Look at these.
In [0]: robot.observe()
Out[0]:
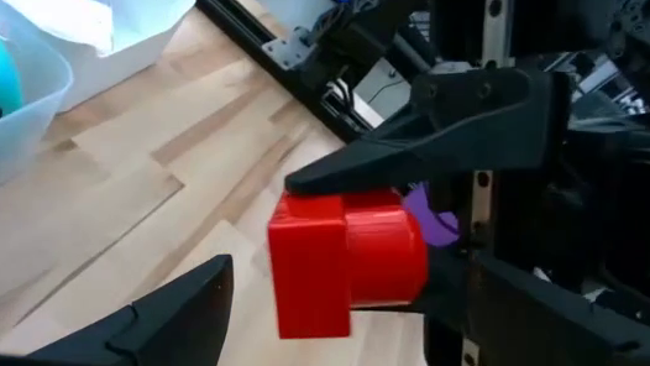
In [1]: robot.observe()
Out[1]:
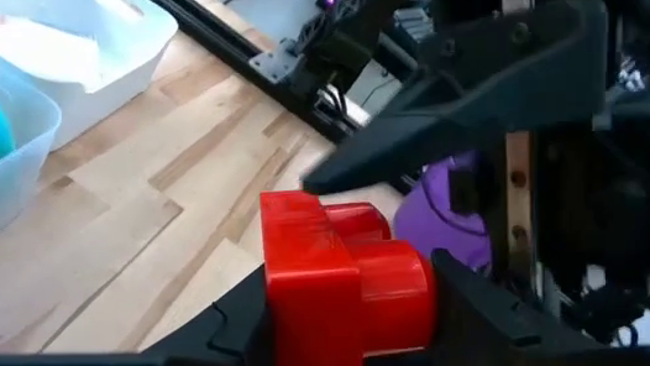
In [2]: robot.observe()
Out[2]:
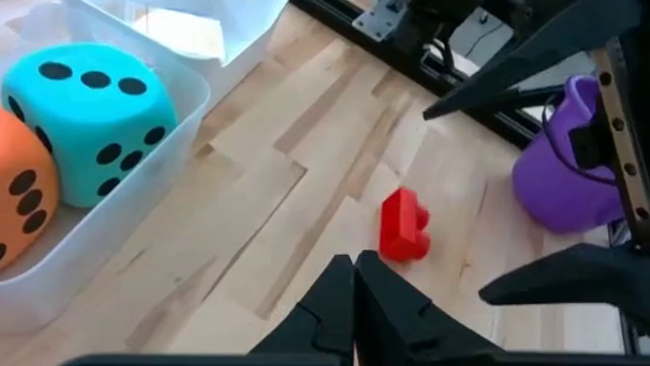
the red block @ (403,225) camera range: 348 mm
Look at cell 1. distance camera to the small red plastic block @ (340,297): 77 mm
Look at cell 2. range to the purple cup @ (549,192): 455 mm
